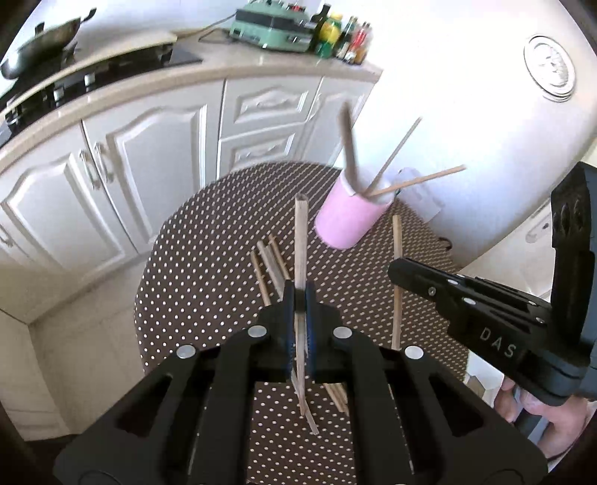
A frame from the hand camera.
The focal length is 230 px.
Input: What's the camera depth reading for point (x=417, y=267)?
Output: about 133 mm
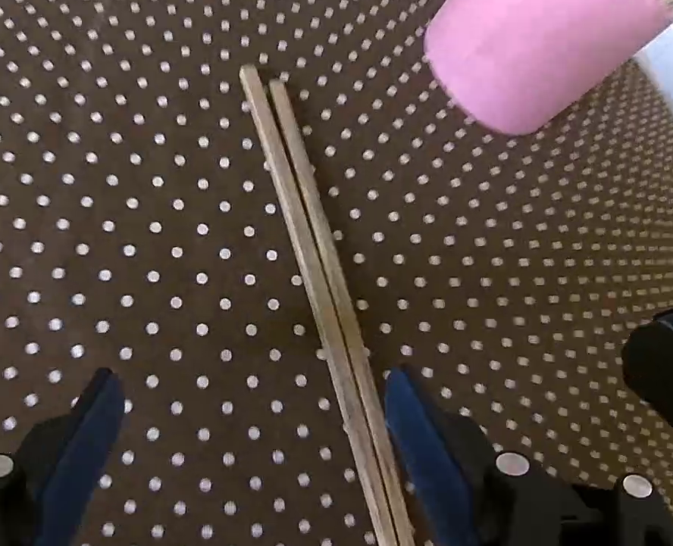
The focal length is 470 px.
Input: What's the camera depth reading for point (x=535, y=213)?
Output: about 208 mm
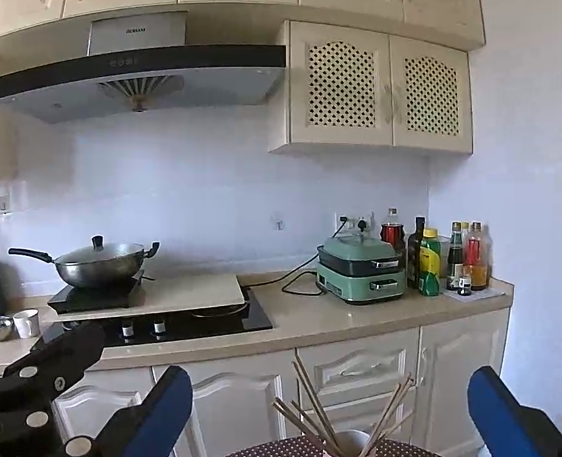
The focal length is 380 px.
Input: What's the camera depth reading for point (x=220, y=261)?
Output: about 1490 mm
